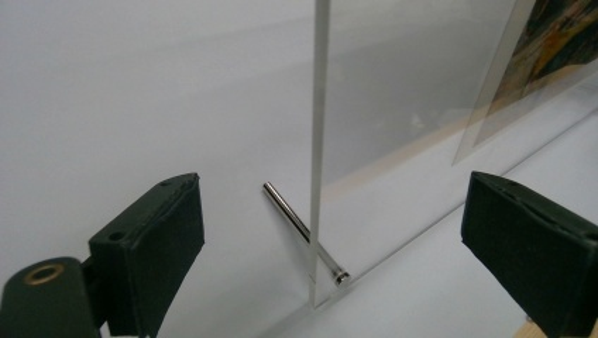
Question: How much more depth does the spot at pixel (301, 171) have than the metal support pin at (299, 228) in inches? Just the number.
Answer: 1.1

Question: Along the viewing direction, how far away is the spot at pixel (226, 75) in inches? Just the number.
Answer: 9.3

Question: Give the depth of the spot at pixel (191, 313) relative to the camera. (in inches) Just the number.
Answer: 5.1

